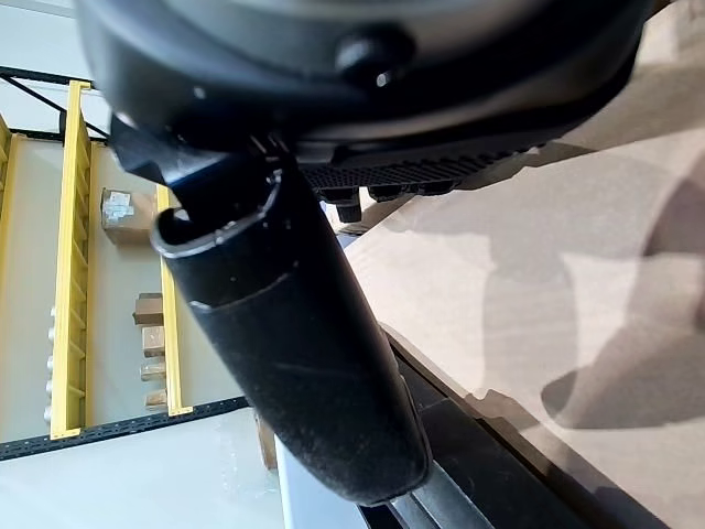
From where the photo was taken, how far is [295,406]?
2.52 inches

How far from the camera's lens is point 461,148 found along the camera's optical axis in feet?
0.189

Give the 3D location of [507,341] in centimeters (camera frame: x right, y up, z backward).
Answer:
(5.6, -2.3, -12.0)

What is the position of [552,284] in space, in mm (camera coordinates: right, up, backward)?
(64, -2, -106)

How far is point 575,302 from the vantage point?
0.329 ft

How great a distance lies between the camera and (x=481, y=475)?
105 mm

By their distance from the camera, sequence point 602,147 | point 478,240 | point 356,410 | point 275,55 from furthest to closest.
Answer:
point 478,240
point 602,147
point 356,410
point 275,55

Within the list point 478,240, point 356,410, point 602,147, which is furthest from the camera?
point 478,240

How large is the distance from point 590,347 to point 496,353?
0.033m

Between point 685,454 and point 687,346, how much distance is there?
0.026 meters

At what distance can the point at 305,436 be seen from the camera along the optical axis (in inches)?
2.69

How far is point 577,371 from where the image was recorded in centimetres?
10.1

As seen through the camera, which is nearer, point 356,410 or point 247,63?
point 247,63

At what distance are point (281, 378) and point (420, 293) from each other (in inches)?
4.46

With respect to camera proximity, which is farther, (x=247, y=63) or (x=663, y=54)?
(x=663, y=54)

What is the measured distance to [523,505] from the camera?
9.6 centimetres

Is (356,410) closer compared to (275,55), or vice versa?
(275,55)

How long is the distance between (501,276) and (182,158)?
110 millimetres

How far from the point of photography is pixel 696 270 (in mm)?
76

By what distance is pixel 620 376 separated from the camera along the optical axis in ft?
0.298

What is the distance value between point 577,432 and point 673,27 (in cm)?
11.3

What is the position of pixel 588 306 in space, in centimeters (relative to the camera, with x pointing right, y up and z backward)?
(6.9, -0.9, -9.7)
